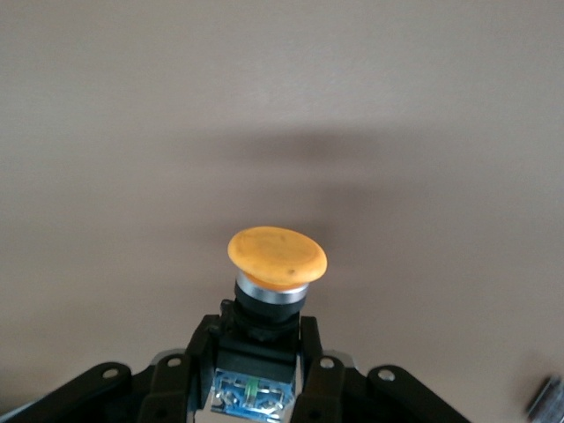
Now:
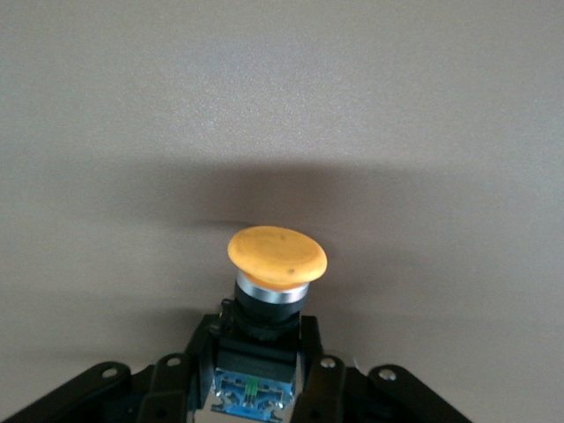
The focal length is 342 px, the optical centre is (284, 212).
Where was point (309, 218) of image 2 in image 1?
[448, 187]
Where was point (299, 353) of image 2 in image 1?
on the gripper
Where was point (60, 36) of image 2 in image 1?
[334, 118]
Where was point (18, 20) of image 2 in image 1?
[316, 114]
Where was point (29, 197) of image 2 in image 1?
[318, 190]
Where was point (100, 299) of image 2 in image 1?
[349, 233]
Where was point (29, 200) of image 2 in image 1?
[318, 191]
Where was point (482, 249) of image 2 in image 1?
[534, 194]
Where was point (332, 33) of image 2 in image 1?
[458, 102]
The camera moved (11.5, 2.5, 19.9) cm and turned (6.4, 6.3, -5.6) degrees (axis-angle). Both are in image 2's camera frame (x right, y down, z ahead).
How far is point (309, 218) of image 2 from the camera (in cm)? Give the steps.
In image 1: (448, 187)
Lens distortion: small
With the camera's turn undone = (448, 187) rotated by (-6.4, -6.3, 5.6) degrees = (404, 239)
Shift in x = 404 - 309 = 95 px
Pixels from centre = 404 - 284 = 120 px
Depth = (focal length * move right - pixels from centre * move ahead) / shift = (342 * 11.5 - 120 * 19.9) / 95 = (3933 - 2388) / 95 = 1545 / 95 = 16.3 cm
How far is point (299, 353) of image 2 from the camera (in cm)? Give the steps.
In image 1: it moves with the camera, so can't triangulate
Depth ≈ 13.8 cm
